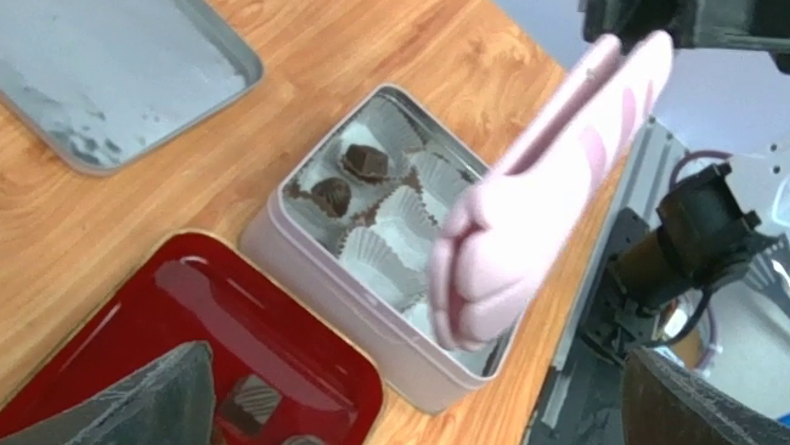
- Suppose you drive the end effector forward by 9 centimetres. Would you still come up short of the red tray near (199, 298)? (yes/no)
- yes
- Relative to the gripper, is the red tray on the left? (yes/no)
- yes
